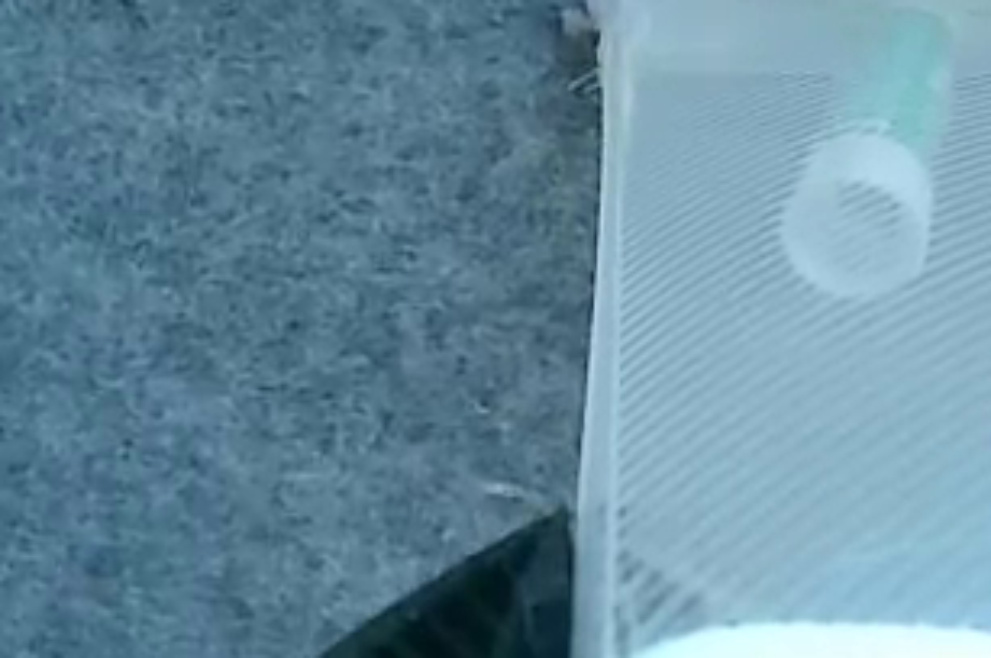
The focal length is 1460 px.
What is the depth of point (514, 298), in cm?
26.8
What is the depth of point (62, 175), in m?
0.271
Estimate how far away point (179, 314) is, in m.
0.270
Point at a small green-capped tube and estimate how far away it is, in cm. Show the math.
Position in the image: (866, 172)
Opposite edges: (849, 296), (877, 46)
Apparent size = √((877 - 849)² + (296 - 46)²) = 252 px
True size ≈ 4.4 cm
Distance = focal length × true size / apparent size = 1460 × 4.4 / 252 = 25.5 cm
